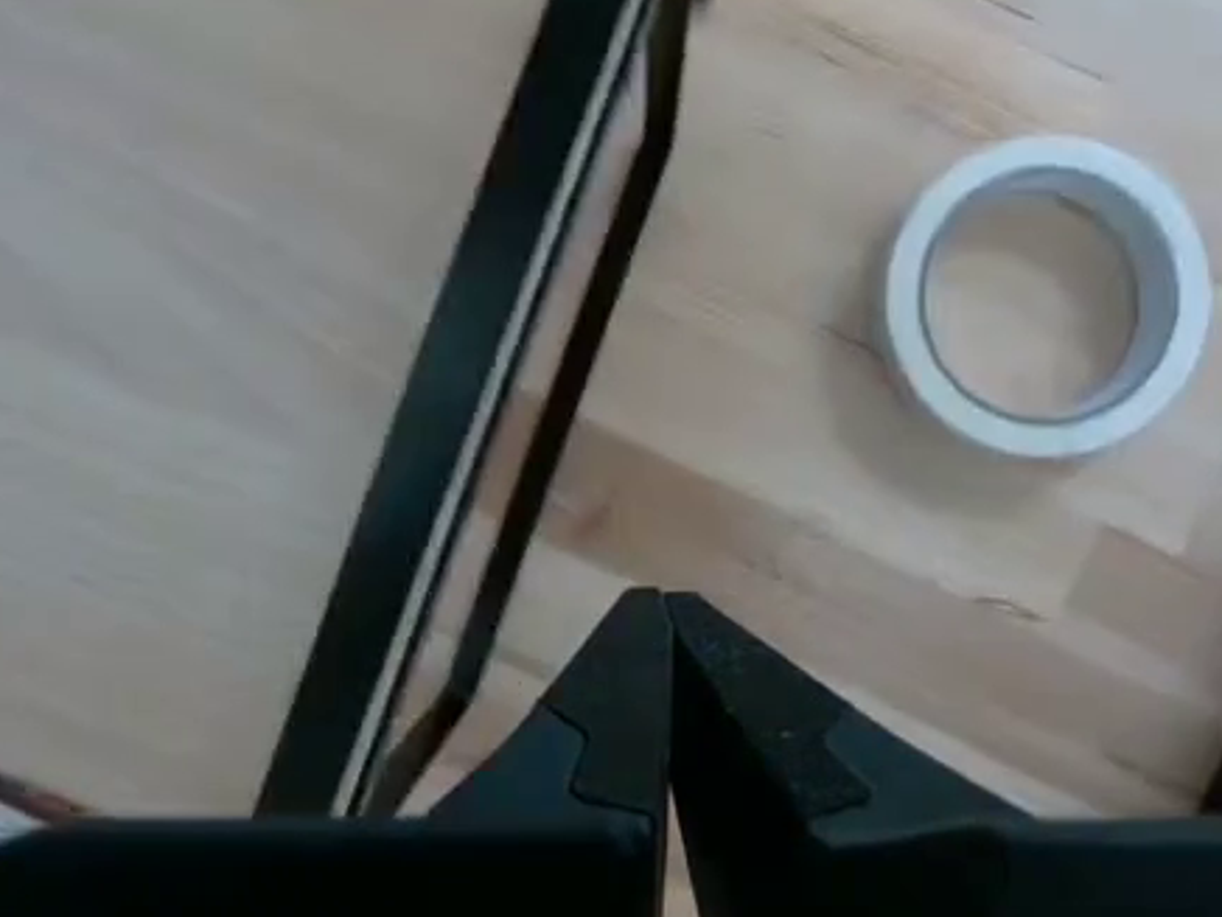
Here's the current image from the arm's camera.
Query: Can you tell how far the white tape roll is from the camera? (in centimetres)
Result: 28.9 cm
Query: Please work out how wide the white tape roll is. (in centimetres)
Result: 10.4 cm
